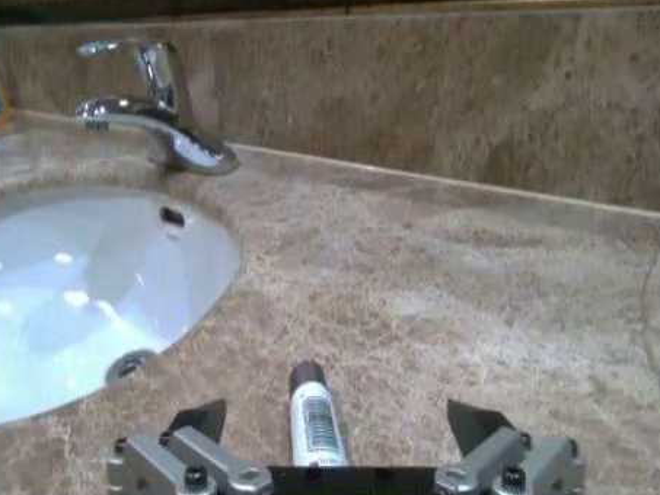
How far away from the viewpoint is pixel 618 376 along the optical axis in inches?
10.53

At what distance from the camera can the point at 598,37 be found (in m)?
0.392

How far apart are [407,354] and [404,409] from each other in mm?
40

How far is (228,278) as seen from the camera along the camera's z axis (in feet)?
1.374

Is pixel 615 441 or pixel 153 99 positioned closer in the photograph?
pixel 615 441

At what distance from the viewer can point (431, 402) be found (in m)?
0.262

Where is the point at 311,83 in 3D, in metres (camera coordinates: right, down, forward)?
(-0.023, -0.143, 0.556)

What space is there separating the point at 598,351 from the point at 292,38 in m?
0.406

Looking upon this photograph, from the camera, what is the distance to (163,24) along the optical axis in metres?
0.663

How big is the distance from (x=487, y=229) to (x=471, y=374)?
0.510 ft

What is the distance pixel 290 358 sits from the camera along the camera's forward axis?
301 millimetres

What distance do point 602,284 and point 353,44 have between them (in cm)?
30.3

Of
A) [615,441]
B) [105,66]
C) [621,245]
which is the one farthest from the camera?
[105,66]

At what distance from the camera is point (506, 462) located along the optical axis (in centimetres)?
14.2

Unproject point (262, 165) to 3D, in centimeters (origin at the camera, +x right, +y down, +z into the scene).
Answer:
(-8.3, -7.6, 58.3)

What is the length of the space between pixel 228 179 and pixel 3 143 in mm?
488

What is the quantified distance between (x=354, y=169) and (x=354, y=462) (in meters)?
0.340

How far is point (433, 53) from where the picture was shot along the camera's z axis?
18.42 inches

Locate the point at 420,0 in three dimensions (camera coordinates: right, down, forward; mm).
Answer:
(86, -178, 464)

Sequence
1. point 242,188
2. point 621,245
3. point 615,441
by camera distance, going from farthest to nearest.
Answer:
point 242,188 > point 621,245 > point 615,441

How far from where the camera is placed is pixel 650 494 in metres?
0.211

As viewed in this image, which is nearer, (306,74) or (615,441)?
(615,441)

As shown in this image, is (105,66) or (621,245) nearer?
(621,245)
